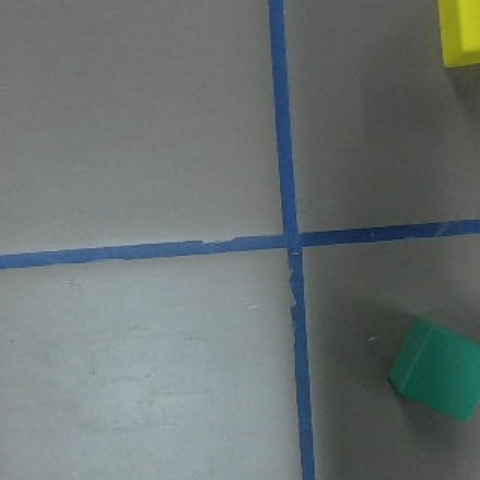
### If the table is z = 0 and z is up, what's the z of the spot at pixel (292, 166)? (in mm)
roughly 0mm

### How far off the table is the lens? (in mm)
roughly 492mm

